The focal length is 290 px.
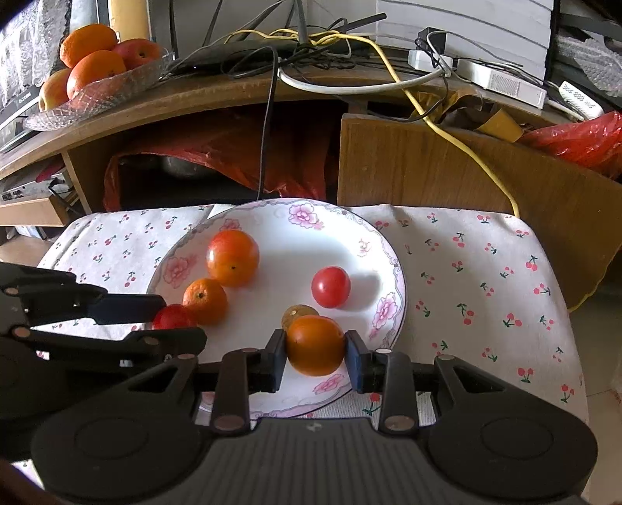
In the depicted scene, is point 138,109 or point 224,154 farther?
point 224,154

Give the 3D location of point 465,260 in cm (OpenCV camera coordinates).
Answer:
(13.6, -0.7, 23.3)

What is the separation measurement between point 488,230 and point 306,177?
274mm

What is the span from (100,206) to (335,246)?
0.417 meters

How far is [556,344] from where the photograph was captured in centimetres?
16.5

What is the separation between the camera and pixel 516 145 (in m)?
0.212

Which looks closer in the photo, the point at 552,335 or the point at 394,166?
the point at 552,335

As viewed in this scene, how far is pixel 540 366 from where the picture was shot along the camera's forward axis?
0.519 feet

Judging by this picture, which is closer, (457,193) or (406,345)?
(406,345)

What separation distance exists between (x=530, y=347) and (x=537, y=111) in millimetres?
296

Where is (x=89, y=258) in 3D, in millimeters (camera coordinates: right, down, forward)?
(-269, -12, 276)

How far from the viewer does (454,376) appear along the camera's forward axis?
72mm

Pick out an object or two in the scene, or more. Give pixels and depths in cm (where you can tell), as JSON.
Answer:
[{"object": "brownish round fruit", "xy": [297, 312]}, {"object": "wooden desk", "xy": [241, 93], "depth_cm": 25.2}, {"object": "large orange-red tomato", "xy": [232, 257], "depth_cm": 20.2}, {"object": "small red tomato", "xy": [331, 286], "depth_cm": 19.4}, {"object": "white flowered plate", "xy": [280, 225], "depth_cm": 25.5}, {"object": "orange", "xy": [316, 345], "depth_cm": 12.7}]

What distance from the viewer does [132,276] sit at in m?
0.253

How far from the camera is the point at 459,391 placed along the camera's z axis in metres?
0.064

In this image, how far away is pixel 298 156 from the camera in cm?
43.2

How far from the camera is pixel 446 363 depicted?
3.18 inches
